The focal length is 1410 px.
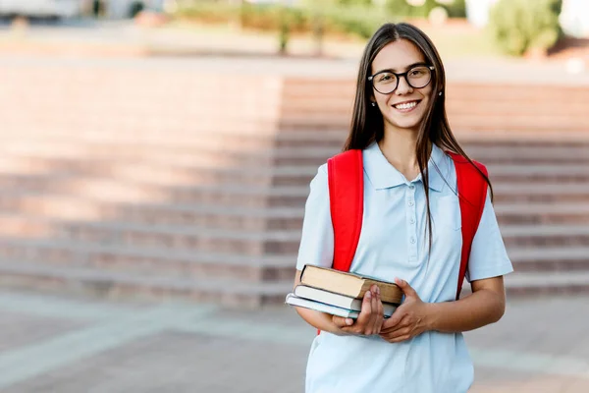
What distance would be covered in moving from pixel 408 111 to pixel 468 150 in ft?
36.3

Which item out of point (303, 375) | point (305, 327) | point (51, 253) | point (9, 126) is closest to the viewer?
point (303, 375)

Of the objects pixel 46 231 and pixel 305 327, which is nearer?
pixel 305 327

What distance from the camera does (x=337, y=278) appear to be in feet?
9.35

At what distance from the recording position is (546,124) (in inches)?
592

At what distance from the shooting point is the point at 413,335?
3014 mm

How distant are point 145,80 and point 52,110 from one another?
3.57ft

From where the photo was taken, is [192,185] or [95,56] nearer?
[192,185]

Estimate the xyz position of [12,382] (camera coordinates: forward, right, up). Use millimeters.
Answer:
(8395, -1681, -1108)

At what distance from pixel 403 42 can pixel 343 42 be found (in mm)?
39114

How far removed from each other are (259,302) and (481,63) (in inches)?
889

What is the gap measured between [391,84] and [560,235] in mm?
10081

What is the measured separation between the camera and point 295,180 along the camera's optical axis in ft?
42.0

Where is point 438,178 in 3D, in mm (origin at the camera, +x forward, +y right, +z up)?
(3171, 324, 41)

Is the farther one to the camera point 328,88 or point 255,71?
point 255,71

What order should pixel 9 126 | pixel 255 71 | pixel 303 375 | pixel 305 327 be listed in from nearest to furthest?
pixel 303 375
pixel 305 327
pixel 9 126
pixel 255 71

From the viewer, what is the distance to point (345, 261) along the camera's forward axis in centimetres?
308

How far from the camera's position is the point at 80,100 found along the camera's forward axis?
1574cm

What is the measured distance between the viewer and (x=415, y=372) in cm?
305

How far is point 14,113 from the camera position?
1576 cm

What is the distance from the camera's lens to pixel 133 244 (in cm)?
1237

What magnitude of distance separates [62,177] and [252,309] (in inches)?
135

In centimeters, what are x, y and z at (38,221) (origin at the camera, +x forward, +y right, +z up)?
(1300, -236, -23)
